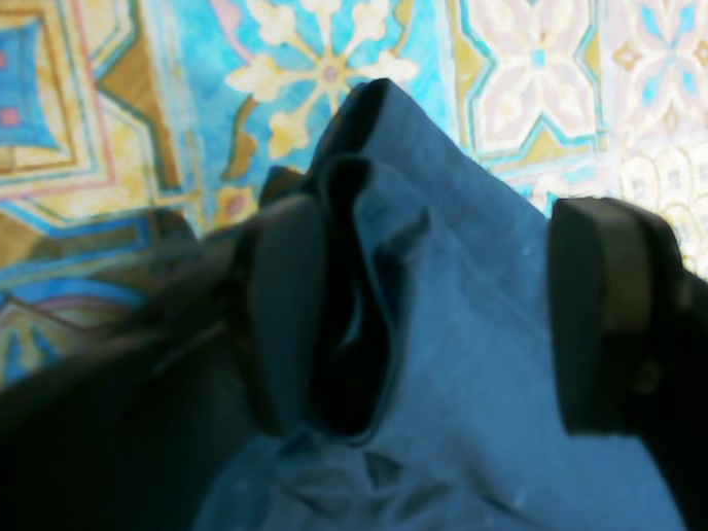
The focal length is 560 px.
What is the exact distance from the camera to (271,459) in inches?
6.10

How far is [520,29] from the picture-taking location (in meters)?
0.210

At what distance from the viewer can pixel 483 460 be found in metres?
0.177

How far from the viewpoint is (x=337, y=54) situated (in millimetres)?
181

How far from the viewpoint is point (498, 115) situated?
0.208m

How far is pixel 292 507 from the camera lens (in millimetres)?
159

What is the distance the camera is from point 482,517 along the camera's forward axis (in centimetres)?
18.2

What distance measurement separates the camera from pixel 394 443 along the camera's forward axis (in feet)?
0.544

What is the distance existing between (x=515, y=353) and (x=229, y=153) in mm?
110

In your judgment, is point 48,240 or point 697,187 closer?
point 48,240

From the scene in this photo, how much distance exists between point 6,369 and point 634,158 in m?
0.244

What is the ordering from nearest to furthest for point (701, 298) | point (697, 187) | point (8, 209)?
point (701, 298), point (8, 209), point (697, 187)

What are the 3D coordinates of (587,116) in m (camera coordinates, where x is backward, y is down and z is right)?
(-0.229, -0.065, 0.101)

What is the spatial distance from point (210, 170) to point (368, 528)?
0.375 ft

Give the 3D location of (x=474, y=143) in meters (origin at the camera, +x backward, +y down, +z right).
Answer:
(-0.204, -0.046, 0.045)

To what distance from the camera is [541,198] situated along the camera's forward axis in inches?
8.64

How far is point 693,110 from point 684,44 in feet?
0.107

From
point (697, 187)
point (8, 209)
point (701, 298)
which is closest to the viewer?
point (701, 298)

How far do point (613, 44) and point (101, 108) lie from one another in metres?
0.202

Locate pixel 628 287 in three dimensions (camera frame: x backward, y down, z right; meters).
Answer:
(-0.076, 0.003, 0.040)

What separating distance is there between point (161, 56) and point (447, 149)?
0.277 ft

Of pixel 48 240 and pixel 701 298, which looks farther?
pixel 48 240

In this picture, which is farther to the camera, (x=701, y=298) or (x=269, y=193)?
(x=269, y=193)
